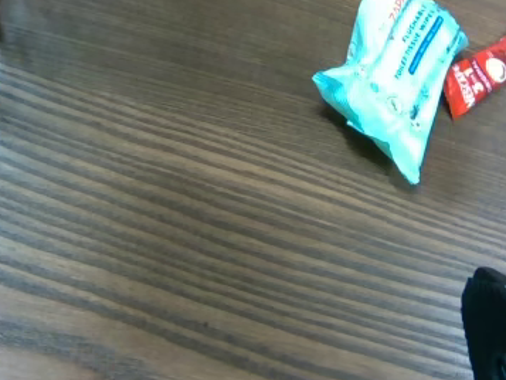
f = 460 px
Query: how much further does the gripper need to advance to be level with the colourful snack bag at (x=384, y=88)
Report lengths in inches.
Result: 6.8
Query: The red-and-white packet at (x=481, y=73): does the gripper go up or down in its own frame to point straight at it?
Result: down
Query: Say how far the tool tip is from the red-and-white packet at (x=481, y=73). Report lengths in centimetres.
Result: 28.4
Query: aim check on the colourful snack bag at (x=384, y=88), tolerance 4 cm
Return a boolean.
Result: False
